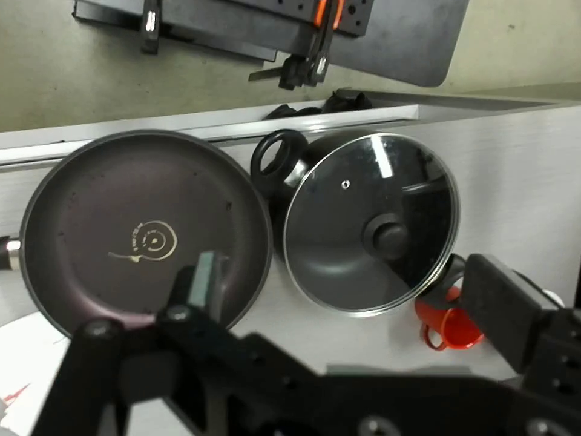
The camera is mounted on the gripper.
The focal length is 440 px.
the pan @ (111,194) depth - 56.2 cm
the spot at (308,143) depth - 57.7 cm
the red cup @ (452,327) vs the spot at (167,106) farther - the spot at (167,106)
